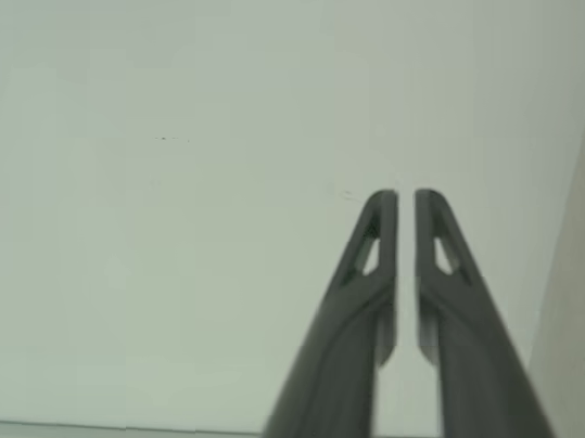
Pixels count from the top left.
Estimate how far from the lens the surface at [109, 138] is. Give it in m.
It's roughly 0.621 m from the lens.

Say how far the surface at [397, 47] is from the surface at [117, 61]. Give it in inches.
Just about 11.2 in.

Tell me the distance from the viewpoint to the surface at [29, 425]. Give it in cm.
It's about 92.1 cm away.

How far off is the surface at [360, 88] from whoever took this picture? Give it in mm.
Maybe 535 mm.

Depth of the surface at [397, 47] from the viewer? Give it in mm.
It's 504 mm away.

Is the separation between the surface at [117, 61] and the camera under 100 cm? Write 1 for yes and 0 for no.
1

